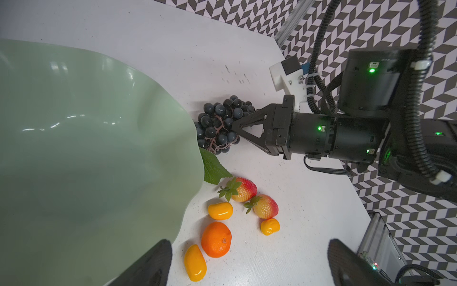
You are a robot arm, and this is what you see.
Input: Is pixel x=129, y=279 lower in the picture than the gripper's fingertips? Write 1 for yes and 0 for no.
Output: 1
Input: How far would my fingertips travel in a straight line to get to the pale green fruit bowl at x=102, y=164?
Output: approx. 7 inches
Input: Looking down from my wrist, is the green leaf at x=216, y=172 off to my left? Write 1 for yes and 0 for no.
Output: 1
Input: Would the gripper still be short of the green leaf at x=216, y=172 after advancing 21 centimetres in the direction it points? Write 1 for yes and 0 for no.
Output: 0
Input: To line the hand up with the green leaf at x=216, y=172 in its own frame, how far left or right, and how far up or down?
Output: 1 inch left / 2 inches down
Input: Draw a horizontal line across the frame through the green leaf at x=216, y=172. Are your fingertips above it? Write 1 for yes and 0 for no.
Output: 0
